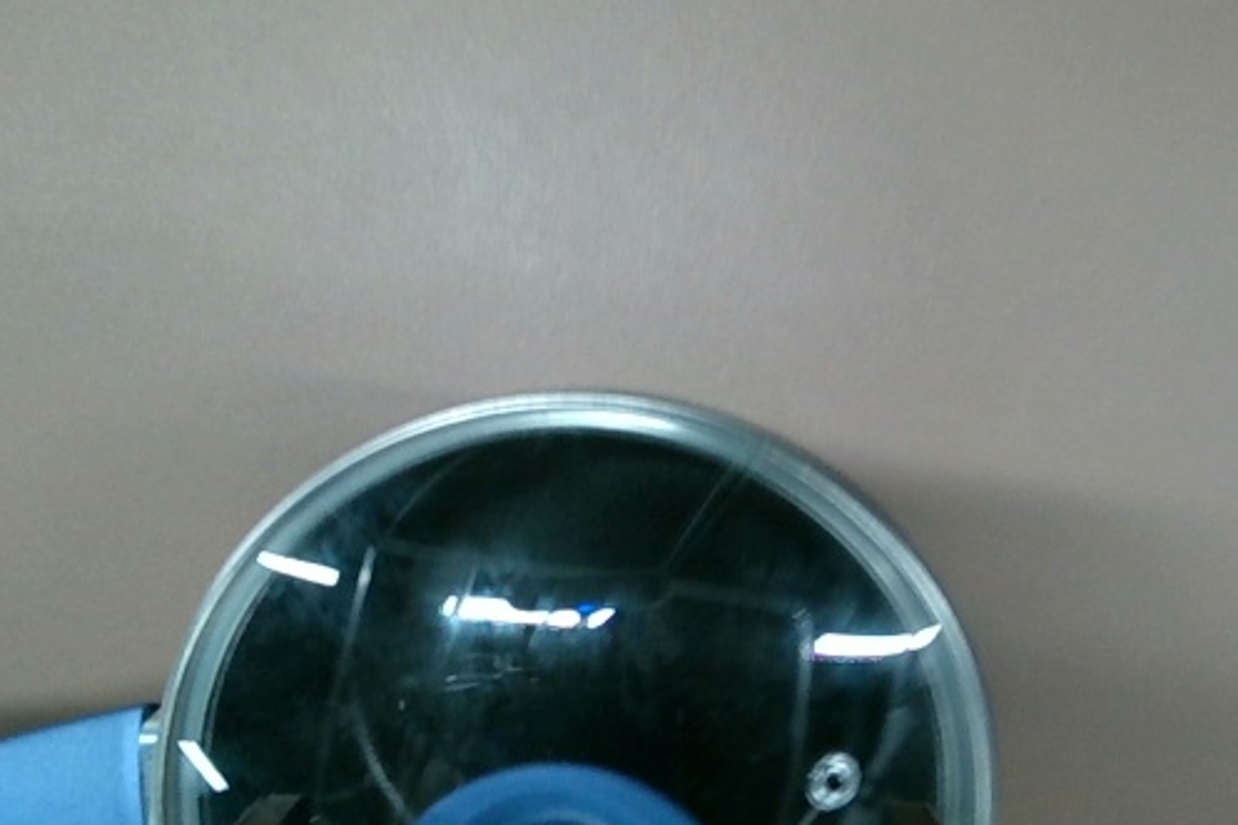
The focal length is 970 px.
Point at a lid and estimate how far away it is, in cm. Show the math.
Position in the image: (611, 581)
Opposite edges: (162, 719), (984, 715)
Apparent span = √((984 - 162)² + (719 - 715)²) = 822 px
Real span ≈ 17.4 cm
Distance = focal length · real span / apparent span = 970 · 17.4 / 822 = 20.5 cm
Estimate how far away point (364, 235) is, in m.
0.271
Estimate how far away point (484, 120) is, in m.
0.268
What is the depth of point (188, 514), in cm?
27.8
